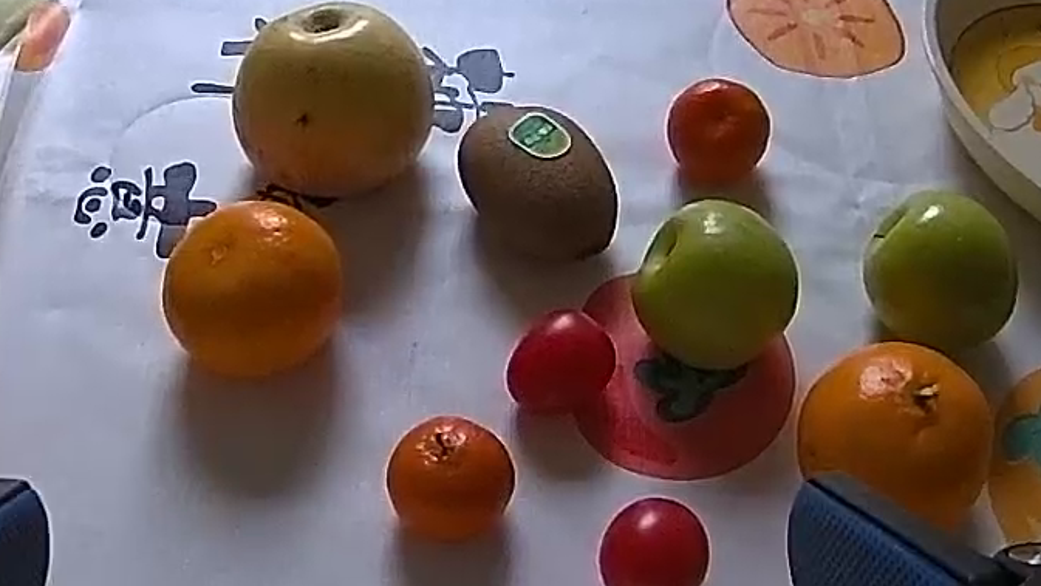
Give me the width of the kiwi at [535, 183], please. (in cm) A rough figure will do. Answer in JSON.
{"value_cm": 5}
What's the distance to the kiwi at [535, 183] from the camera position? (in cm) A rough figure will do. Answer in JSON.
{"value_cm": 39}
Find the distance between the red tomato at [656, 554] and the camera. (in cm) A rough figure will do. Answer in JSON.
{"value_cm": 31}
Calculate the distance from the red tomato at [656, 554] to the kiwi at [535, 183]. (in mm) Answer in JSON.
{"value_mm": 138}
